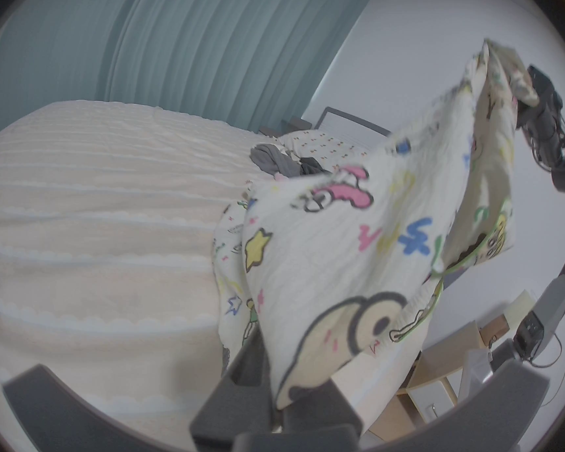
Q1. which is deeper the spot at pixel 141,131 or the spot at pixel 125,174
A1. the spot at pixel 141,131

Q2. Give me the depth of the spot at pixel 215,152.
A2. 0.51 metres

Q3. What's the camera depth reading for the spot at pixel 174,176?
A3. 0.31 metres

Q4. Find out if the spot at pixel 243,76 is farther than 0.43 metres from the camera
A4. yes

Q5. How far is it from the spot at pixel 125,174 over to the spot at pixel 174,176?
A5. 0.10 metres

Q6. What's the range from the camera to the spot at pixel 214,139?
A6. 0.63 metres

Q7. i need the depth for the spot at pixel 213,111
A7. 1.15 metres

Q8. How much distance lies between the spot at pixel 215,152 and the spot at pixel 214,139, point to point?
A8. 0.18 metres

